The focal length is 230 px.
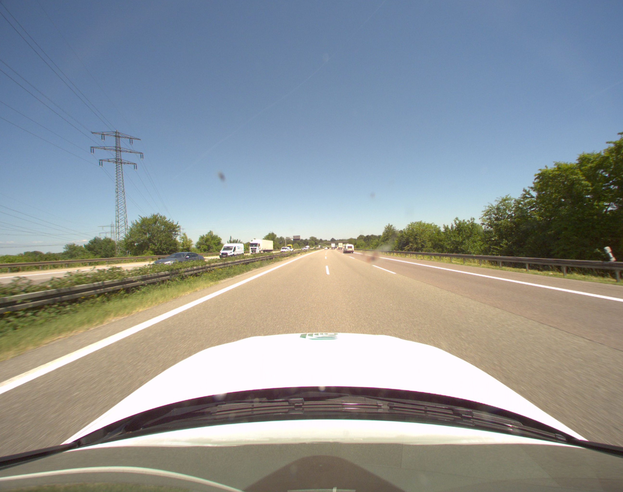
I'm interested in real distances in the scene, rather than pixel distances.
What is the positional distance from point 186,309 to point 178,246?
43.3 m

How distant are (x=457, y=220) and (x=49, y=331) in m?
33.6

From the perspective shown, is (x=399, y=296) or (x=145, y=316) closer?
(x=145, y=316)

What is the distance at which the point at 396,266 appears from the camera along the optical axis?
17.2 meters

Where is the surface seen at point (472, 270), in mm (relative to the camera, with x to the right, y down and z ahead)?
(9451, 1525, 14022)

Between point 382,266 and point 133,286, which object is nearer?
point 133,286

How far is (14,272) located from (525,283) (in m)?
32.7

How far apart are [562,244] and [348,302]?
1574 cm

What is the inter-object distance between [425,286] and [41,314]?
1028cm

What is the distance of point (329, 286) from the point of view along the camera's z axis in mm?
8867

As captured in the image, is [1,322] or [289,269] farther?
[289,269]

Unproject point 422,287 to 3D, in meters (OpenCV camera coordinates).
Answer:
(3.89, 1.53, 8.50)

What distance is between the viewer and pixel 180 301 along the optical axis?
683 cm

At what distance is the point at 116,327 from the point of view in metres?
4.61

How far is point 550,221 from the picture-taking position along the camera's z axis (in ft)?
52.1

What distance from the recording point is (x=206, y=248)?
5576cm

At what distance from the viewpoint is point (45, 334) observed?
4.11 metres

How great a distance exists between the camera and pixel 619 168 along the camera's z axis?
11.8m

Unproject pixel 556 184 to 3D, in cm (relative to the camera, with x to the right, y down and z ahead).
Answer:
(1501, -369, 1457)

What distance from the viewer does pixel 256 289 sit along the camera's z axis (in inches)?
336

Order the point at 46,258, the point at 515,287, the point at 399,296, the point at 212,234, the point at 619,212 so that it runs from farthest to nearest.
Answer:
the point at 212,234, the point at 46,258, the point at 619,212, the point at 515,287, the point at 399,296

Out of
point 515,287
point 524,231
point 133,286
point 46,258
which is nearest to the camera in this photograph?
point 133,286

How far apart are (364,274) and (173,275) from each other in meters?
9.01
